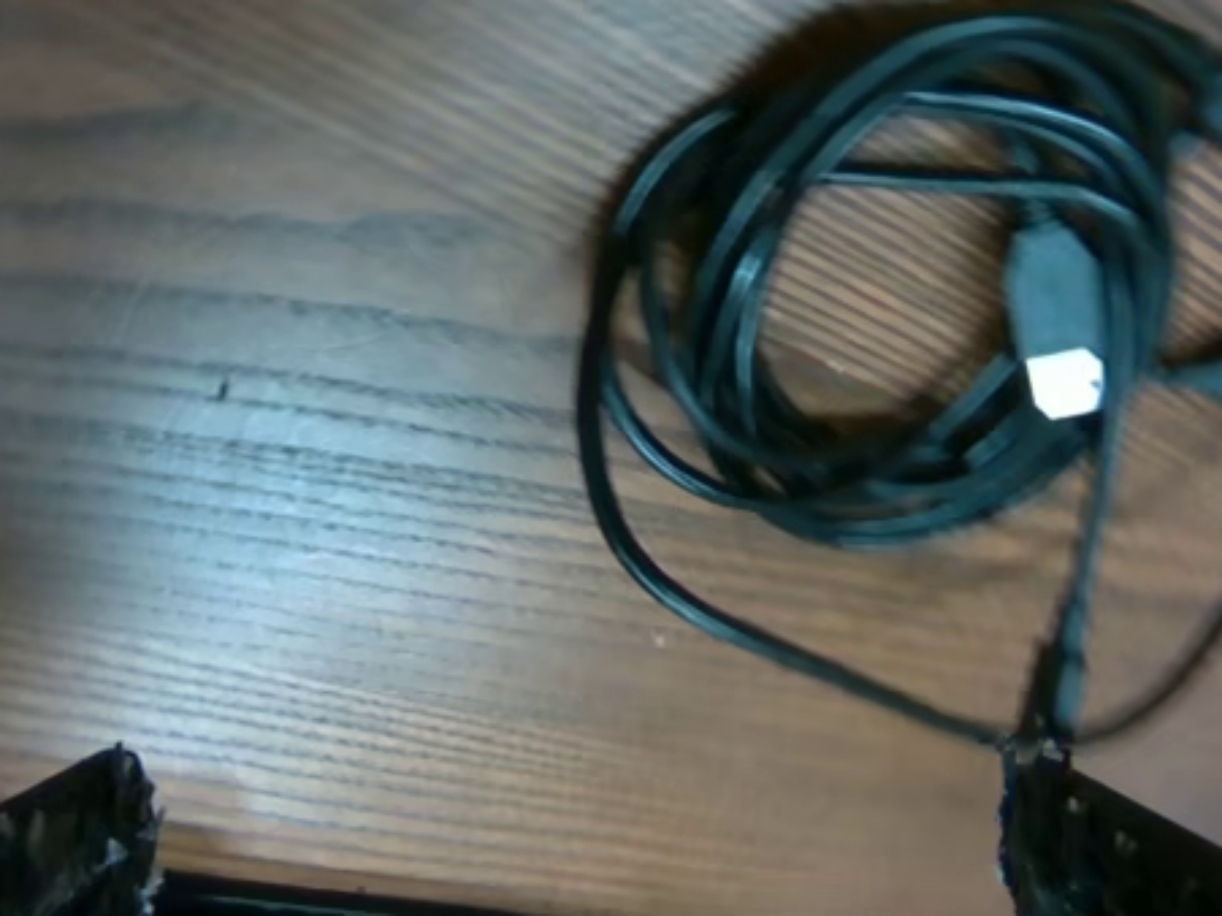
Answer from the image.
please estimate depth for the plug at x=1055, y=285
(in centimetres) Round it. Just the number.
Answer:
17
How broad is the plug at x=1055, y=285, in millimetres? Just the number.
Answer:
17
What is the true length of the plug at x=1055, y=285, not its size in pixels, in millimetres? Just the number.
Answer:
40
